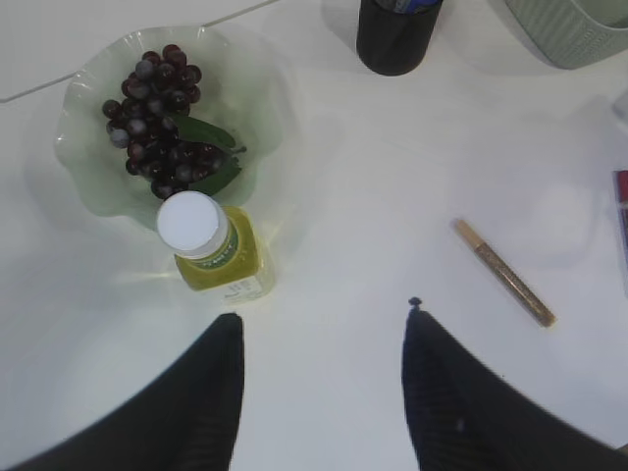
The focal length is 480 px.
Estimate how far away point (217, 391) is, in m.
0.093
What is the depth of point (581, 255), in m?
0.490
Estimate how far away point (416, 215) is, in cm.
50.4
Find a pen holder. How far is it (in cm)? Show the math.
Position in the image: (394, 33)
Edge pixels: (356, 38), (430, 38)
Size in pixels = 430 - 356 = 74 px
Actual size ≈ 7.9 cm
Depth = focal length · actual size / size in pixels = 480 · 7.9 / 74 = 51.2 cm
